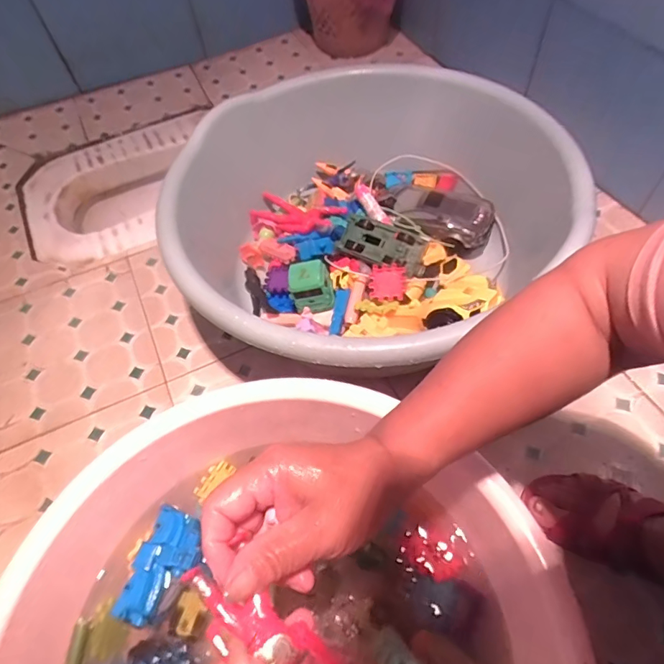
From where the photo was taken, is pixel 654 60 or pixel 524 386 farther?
pixel 654 60

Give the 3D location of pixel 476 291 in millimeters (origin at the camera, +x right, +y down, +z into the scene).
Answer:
(203, -57, 641)

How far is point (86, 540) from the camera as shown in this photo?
0.464m

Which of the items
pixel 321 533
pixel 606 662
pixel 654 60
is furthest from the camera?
pixel 654 60

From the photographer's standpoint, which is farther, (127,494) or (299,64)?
(299,64)

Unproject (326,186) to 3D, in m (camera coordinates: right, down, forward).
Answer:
(-0.010, -0.278, 0.878)

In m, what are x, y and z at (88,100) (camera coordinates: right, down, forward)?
(-0.625, -0.594, 1.187)

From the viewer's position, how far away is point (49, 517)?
0.446 m

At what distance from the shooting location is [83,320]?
0.784 meters

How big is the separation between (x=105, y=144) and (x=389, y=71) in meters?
0.689

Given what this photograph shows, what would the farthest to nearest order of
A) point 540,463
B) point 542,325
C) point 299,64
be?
point 299,64
point 540,463
point 542,325

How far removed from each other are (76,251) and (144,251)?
14.5cm

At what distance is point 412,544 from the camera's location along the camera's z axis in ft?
1.605

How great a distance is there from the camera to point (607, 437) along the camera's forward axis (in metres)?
0.597

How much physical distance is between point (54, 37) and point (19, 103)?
0.188 meters

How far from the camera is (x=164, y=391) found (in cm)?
69.9

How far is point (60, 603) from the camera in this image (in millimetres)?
434

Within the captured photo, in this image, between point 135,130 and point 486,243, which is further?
point 135,130

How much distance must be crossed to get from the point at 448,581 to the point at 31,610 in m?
0.392

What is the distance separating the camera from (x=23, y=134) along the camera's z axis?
3.701 feet

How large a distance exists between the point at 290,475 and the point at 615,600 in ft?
1.553

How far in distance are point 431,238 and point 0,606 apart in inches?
27.48

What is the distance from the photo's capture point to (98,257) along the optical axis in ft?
2.905
